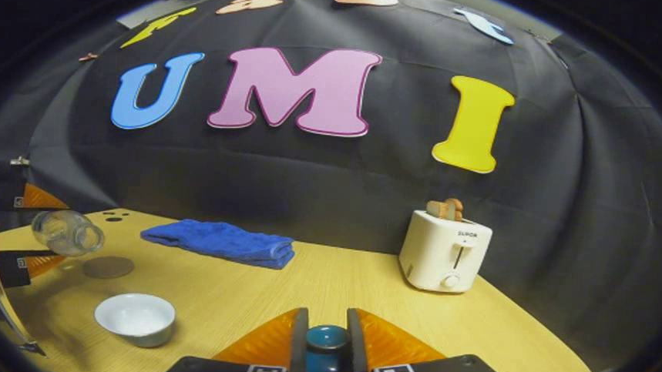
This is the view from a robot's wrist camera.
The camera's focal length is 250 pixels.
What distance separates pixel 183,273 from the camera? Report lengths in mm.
352 mm.
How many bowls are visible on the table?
One bowl
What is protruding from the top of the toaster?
Slices of bread
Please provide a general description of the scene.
A light wooden table holds a white bowl, a folded blue towel and a white toaster containing bread, while a clear glass container is visible at the left. Behind the table hangs a dark cloth decorated with large, colourful letters. Orange and black gripper parts appear at the bottom centre, with a teal object between them.
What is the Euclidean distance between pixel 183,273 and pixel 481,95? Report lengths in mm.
844 mm.
